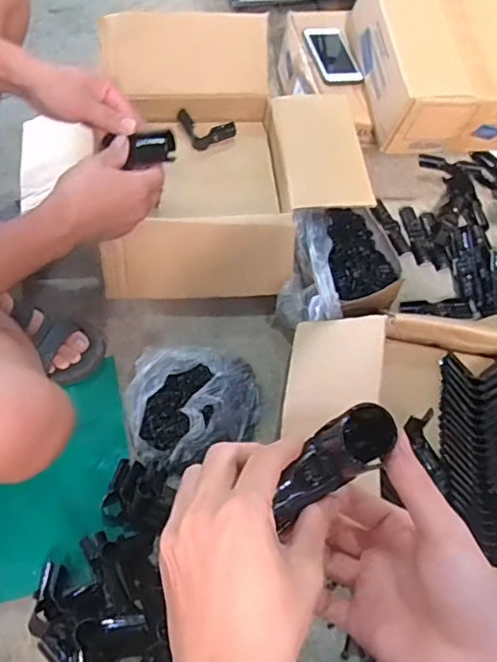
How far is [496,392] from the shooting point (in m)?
0.81

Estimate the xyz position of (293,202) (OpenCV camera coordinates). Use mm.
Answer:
(71, -205, 915)

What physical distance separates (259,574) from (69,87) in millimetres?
546

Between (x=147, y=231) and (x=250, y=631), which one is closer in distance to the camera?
(x=250, y=631)

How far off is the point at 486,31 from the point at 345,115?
0.29 meters

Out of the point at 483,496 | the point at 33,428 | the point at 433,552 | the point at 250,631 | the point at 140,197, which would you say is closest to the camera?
the point at 250,631

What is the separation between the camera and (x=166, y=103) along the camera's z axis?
101.3 cm

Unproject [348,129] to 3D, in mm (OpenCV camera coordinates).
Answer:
(168, -341, 971)

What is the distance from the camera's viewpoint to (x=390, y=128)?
1.00 metres

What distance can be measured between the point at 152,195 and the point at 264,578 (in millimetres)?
431

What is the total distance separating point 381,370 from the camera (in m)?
0.80

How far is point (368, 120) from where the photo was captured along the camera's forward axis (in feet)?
3.50

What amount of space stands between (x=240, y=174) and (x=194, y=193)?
3.61 inches

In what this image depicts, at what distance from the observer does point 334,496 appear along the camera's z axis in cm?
36.9

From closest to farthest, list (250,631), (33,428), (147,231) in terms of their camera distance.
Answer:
(250,631)
(33,428)
(147,231)

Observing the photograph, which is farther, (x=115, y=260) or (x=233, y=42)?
(x=233, y=42)

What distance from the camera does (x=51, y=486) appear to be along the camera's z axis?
791 millimetres

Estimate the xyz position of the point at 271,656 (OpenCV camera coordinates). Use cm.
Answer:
(1.1, 15.9, 28.0)

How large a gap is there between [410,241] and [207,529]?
0.87 metres

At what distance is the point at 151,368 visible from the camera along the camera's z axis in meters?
0.82

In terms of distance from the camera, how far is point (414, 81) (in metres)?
0.93

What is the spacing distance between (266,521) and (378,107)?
91.0 cm
